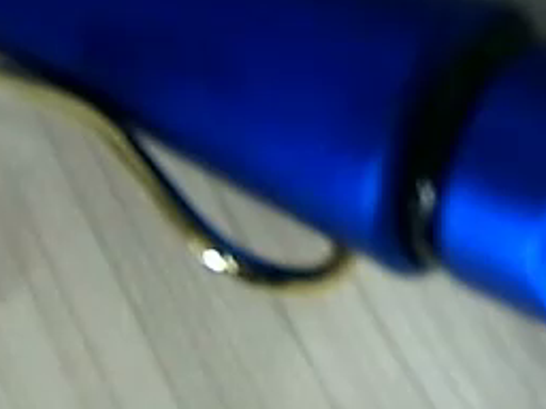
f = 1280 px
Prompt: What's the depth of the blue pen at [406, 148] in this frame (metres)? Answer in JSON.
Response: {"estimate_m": 0.059}

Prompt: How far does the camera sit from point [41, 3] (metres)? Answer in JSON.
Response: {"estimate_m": 0.072}

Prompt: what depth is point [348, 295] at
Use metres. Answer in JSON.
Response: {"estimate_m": 0.074}

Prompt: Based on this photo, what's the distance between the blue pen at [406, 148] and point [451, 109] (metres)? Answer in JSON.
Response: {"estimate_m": 0.003}

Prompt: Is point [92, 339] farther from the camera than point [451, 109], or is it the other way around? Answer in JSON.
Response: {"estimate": "point [92, 339]"}

